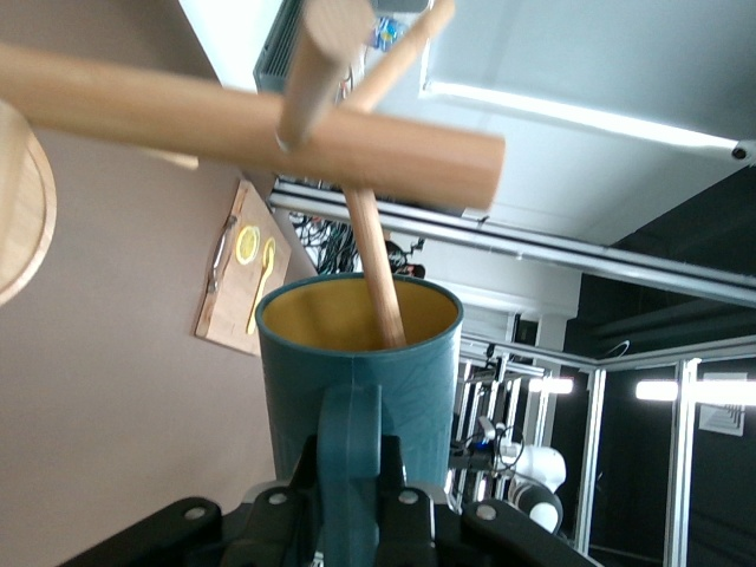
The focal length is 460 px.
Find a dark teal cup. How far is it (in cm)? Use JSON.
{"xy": [347, 390], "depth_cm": 14.0}
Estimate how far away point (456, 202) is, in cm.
14.3
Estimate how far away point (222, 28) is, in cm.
55.7
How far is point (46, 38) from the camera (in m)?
0.31
